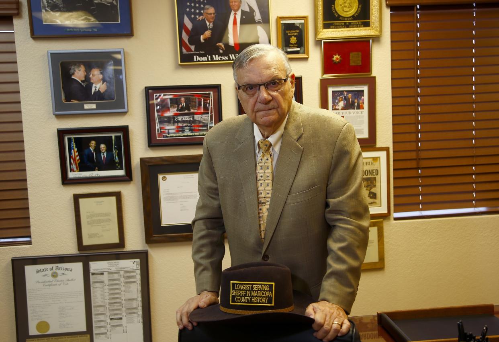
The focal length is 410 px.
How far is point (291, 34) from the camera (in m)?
2.244
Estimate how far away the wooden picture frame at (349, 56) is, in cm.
228.5
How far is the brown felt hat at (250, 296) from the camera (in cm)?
112.1
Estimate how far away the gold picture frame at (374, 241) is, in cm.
238.5
